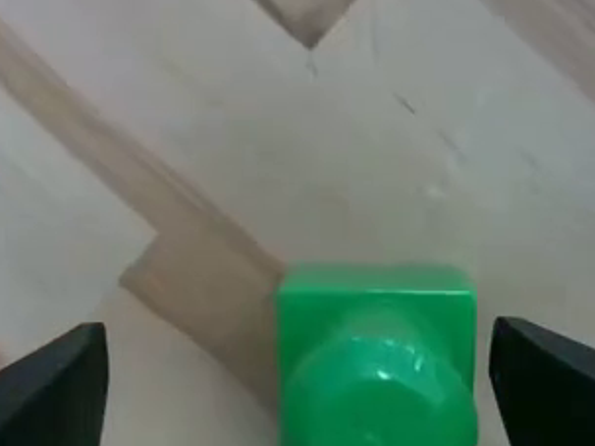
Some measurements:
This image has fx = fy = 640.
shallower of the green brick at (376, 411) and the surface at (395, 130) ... the green brick at (376, 411)
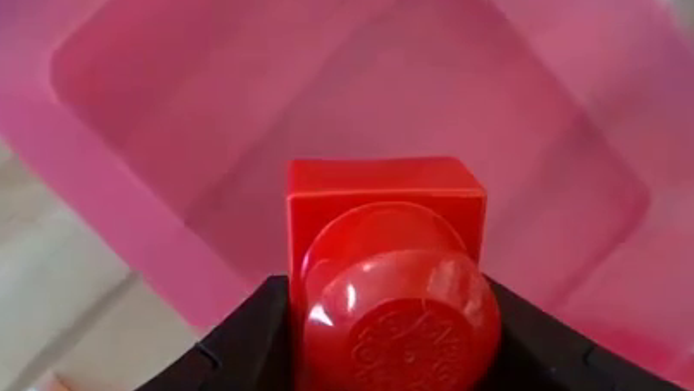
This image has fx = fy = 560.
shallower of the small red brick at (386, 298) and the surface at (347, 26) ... the small red brick at (386, 298)
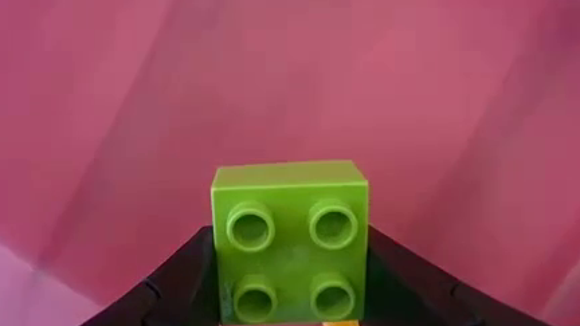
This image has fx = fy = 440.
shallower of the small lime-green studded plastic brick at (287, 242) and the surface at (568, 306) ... the small lime-green studded plastic brick at (287, 242)
